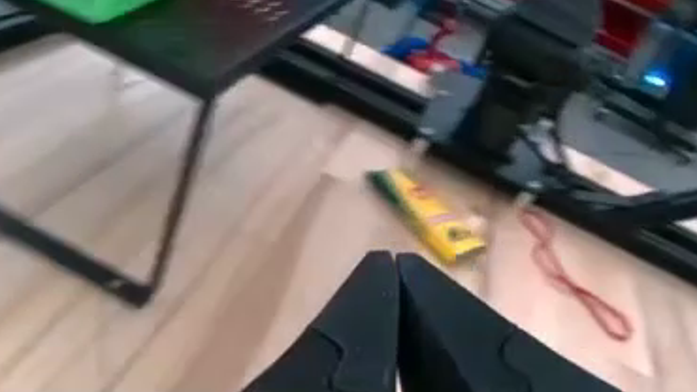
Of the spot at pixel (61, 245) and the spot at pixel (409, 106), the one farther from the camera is the spot at pixel (409, 106).
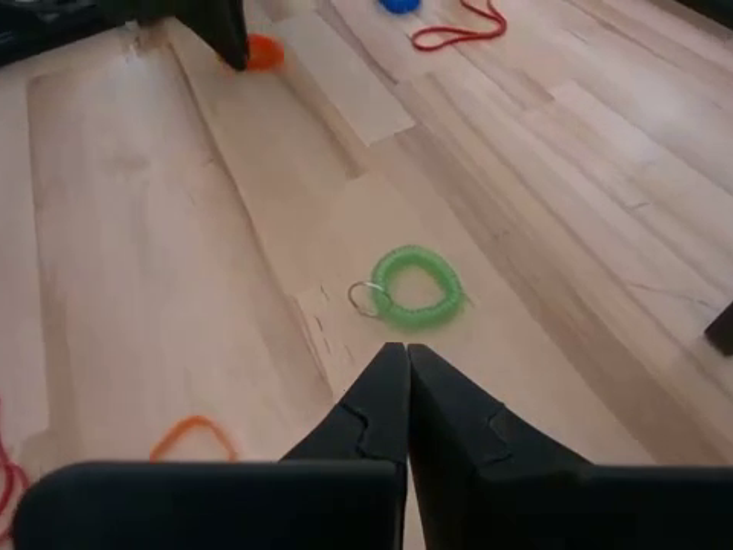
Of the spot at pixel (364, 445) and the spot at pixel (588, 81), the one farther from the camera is the spot at pixel (588, 81).
